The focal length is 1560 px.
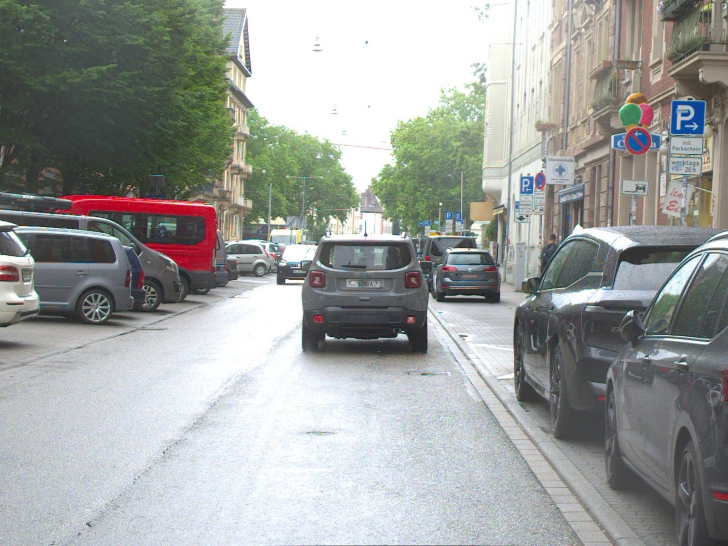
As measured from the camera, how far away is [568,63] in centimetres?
4957

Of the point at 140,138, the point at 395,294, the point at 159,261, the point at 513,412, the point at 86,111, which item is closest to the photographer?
the point at 513,412

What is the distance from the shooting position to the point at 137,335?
82.4 ft

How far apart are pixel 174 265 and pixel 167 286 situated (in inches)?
18.4

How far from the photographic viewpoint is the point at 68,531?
826 cm

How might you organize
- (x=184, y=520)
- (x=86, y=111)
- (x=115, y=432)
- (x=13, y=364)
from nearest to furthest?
(x=184, y=520) < (x=115, y=432) < (x=13, y=364) < (x=86, y=111)

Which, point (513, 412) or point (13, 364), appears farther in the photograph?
point (13, 364)

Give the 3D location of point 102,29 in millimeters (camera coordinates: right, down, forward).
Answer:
(-6752, -6232, 40316)

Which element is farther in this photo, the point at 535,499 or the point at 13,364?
the point at 13,364

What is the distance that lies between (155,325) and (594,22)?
1965 centimetres

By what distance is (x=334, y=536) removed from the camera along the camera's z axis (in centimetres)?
821

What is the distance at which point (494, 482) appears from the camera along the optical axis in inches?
393

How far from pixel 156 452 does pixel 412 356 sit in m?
9.70

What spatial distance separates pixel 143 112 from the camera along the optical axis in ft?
150

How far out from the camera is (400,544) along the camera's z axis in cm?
789

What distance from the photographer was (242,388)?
16.1m

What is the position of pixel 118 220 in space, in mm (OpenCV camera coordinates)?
(-5104, -1088, 32572)

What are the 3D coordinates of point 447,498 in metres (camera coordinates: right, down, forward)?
(0.51, 1.36, 9.44)

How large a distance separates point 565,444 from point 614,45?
28.1 m

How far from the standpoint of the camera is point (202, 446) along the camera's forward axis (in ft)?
38.0

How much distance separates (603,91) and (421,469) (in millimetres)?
32367

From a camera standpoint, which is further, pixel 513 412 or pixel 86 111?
pixel 86 111

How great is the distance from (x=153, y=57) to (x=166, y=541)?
34907 millimetres
